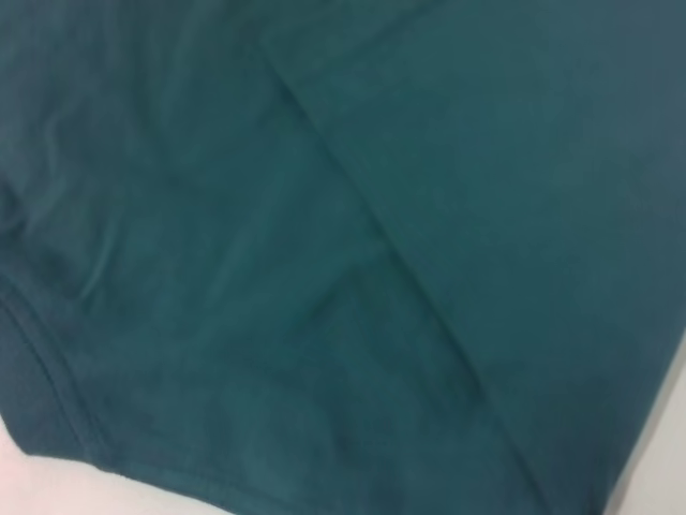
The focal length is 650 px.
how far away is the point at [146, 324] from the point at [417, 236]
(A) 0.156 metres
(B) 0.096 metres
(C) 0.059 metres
B
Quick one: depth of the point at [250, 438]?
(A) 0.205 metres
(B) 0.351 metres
A
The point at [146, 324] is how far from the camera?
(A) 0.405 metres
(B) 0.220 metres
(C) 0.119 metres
B
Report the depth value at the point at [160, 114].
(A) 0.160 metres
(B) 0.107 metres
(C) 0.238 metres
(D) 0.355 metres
C
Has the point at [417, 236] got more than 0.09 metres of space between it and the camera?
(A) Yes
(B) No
A
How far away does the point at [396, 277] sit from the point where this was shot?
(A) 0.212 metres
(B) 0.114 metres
A
